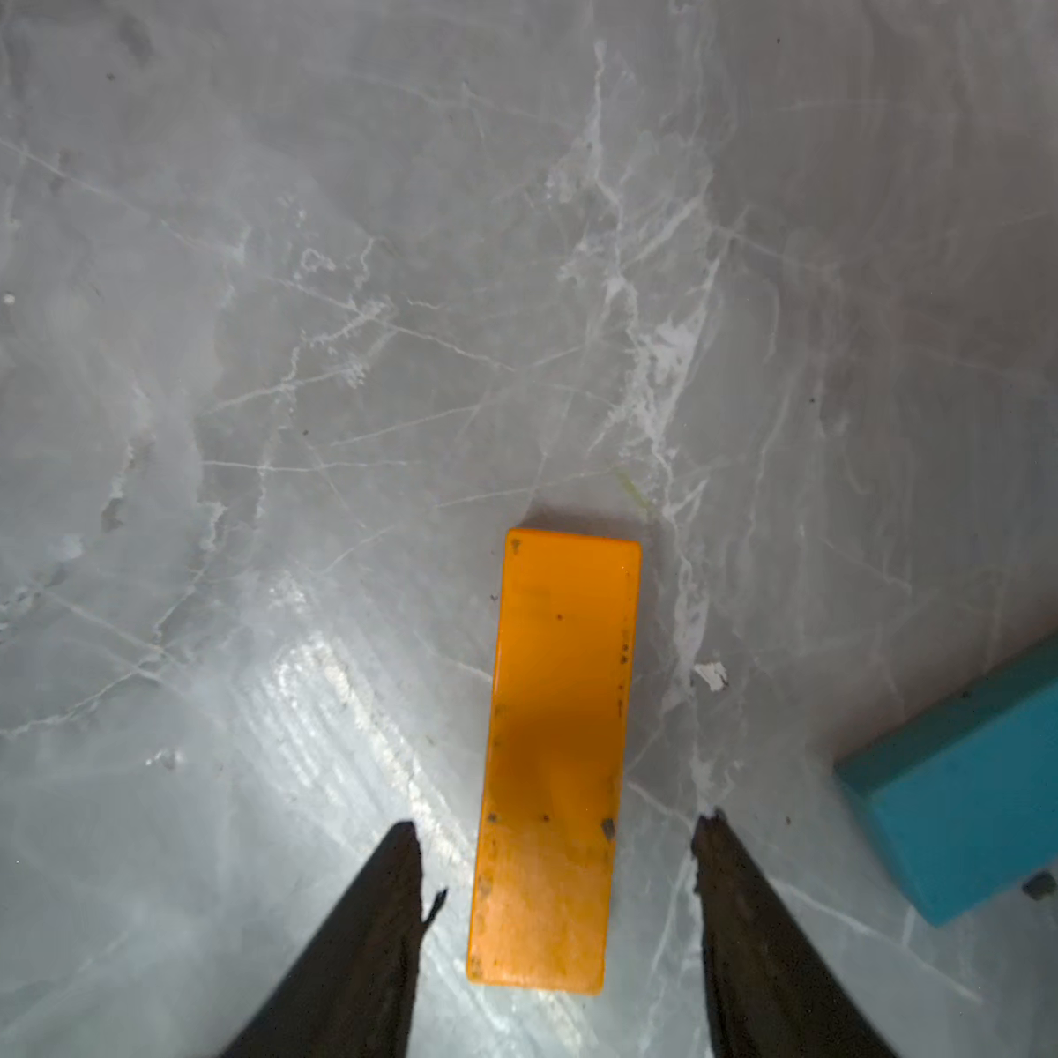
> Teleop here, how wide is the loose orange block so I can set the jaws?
28 mm
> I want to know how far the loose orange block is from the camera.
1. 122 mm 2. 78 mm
1
